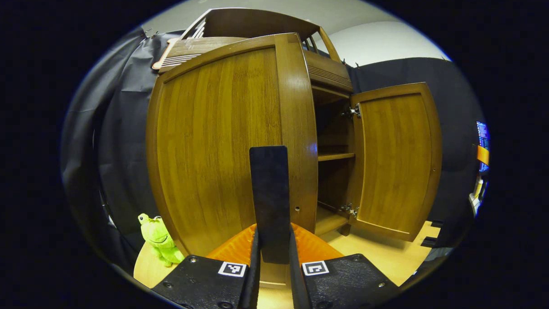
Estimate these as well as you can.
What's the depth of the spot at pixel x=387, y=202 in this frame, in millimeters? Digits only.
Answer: 293
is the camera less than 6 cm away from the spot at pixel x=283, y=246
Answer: no
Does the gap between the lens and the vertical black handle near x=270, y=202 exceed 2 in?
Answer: yes
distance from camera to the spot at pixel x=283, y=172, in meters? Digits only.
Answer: 0.106
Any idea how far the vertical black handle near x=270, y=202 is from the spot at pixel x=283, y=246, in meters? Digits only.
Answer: 0.052
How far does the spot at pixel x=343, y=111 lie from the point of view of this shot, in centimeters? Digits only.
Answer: 42.1
